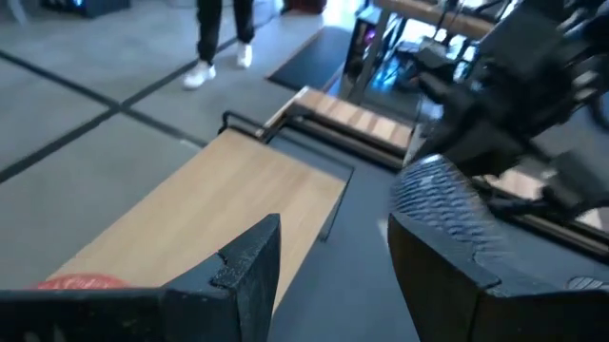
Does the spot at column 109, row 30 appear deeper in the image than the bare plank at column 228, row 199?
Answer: Yes.
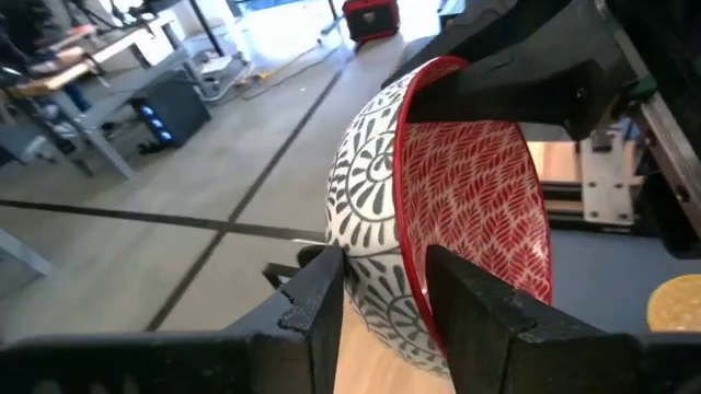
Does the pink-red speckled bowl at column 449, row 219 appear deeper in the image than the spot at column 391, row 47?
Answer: No.
